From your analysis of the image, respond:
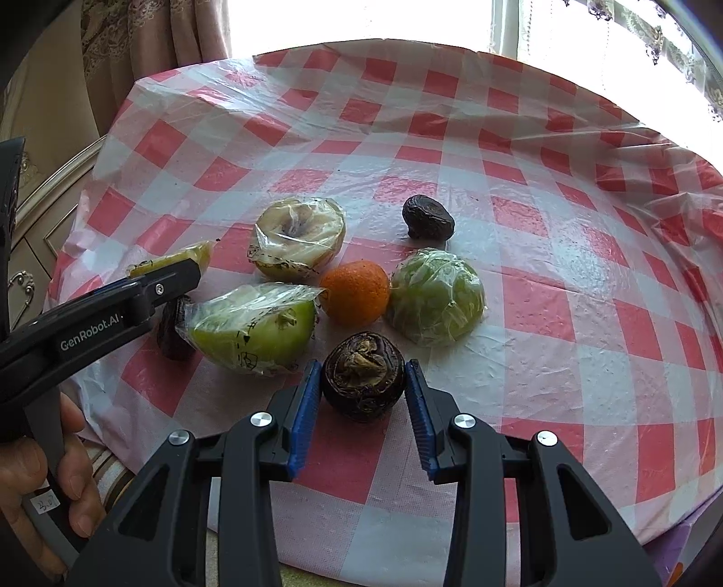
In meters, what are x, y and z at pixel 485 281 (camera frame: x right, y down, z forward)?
(0.083, -0.013, 0.178)

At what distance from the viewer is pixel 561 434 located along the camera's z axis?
109mm

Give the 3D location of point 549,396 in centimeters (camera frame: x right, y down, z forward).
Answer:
(10.5, 5.4, 12.4)

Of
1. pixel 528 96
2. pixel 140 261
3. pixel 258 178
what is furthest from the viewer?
pixel 528 96

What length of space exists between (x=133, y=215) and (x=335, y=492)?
13.68 inches

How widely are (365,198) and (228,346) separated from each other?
192 millimetres

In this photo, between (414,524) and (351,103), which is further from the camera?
(351,103)

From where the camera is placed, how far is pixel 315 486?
0.341 feet

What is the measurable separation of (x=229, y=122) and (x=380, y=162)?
0.721 feet

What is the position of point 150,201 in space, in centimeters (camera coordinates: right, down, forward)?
(-25.9, -11.9, 24.9)

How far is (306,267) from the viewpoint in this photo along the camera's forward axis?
0.509ft

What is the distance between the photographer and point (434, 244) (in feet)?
0.66

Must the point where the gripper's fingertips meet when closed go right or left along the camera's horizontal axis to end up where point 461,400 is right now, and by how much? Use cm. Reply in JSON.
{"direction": "right", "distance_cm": 4.8}

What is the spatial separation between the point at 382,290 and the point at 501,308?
8.4 centimetres

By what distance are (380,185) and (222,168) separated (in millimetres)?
211

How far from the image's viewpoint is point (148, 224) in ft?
0.77

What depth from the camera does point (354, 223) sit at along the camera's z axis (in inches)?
8.70

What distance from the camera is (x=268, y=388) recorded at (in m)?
0.14

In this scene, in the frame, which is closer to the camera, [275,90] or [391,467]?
[391,467]

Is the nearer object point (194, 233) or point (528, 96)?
point (194, 233)

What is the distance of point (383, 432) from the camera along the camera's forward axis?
4.77 inches

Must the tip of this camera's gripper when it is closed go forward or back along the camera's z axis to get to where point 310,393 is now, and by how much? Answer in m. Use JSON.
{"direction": "back", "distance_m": 0.032}

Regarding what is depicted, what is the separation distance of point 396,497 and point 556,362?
0.393ft

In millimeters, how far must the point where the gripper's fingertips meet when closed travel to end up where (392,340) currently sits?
30

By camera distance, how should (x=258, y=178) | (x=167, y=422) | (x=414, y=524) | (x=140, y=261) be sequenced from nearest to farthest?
(x=414, y=524) < (x=167, y=422) < (x=140, y=261) < (x=258, y=178)

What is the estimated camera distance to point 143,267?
0.13 m

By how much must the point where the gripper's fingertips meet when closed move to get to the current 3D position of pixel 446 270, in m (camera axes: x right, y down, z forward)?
(0.042, -0.051, 0.009)
